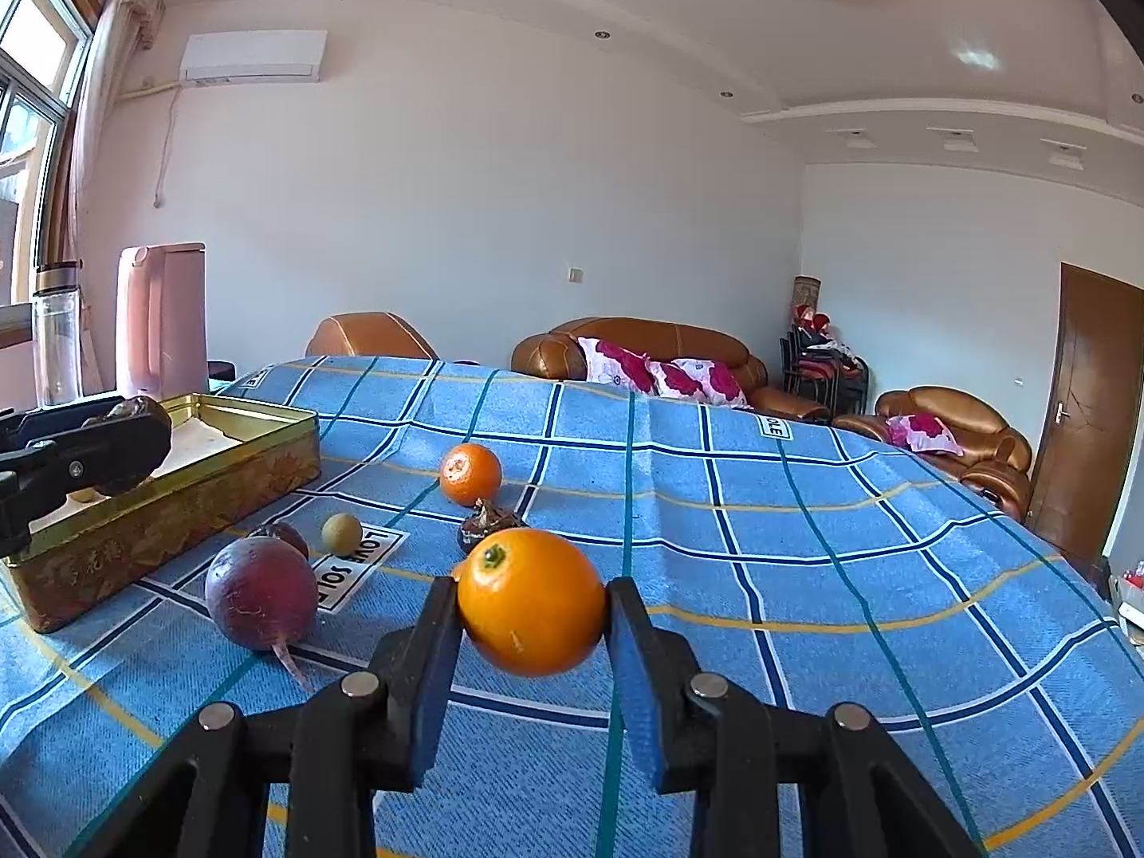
[request] Rotate the picture 90 degrees clockwise. Does the pink kettle end up below or above the small yellowish-brown fruit located at (340, 536)?
[reply] Above
[request] If the camera pans right, does the pink kettle leave the frame earlier or later than whatever is at the centre right now?
[reply] Earlier
[request] In standard pixel coordinates, does the orange located at (530, 593) have a smaller x-coordinate than the small yellowish-brown fruit located at (340, 536)?
[reply] No
